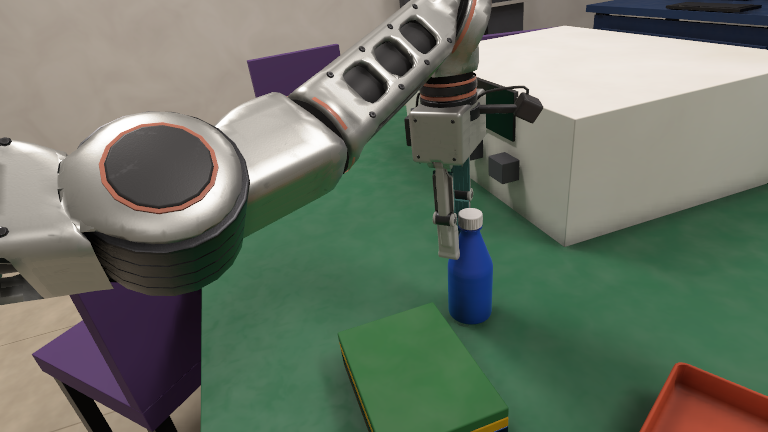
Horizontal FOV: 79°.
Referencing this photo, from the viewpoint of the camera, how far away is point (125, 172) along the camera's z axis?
0.826 ft

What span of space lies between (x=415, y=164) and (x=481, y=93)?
62.0 cm

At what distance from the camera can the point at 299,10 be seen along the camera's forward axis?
4.05 meters

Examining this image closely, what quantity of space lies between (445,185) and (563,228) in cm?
32.4

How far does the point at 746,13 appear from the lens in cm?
250.5

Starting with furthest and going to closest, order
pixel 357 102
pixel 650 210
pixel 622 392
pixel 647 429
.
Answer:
1. pixel 650 210
2. pixel 622 392
3. pixel 647 429
4. pixel 357 102

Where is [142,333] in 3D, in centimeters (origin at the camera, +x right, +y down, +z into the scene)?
(-48.5, 23.6, 93.8)

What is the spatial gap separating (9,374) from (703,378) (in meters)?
2.27

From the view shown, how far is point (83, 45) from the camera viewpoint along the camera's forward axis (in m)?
3.65

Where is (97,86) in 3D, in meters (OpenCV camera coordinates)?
(-2.329, -1.053, 3.801)

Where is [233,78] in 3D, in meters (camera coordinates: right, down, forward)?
(-1.322, -1.208, 4.109)

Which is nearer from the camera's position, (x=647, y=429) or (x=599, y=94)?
(x=647, y=429)

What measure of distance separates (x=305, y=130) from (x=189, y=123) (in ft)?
0.24

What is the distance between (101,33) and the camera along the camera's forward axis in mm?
3659

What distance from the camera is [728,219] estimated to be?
794mm

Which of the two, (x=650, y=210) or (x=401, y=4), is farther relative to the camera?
(x=401, y=4)

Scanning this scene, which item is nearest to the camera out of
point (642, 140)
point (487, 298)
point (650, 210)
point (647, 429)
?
point (647, 429)

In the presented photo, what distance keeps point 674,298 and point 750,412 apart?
20.8 cm

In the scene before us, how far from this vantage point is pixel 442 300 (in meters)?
0.69

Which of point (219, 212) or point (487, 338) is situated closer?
point (219, 212)

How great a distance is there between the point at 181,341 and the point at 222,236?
0.87 m

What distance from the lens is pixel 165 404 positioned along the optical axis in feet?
3.32

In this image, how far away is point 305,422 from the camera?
1.751 feet
